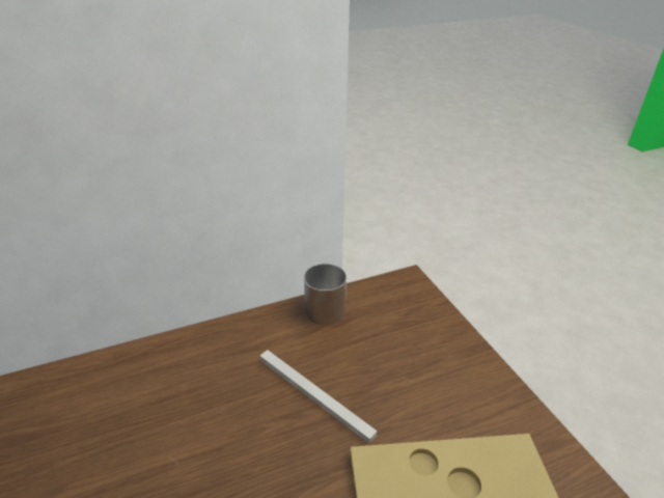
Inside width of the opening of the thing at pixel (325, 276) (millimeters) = 60 mm
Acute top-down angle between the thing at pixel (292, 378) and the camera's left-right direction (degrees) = 42°
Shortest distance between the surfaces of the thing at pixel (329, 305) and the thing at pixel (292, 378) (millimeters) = 87 mm
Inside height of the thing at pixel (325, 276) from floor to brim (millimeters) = 64 mm
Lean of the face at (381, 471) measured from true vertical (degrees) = 90°
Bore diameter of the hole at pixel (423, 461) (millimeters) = 32 mm
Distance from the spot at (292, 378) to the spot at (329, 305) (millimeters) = 120 mm
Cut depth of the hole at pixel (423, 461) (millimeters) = 9 mm
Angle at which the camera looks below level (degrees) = 36°
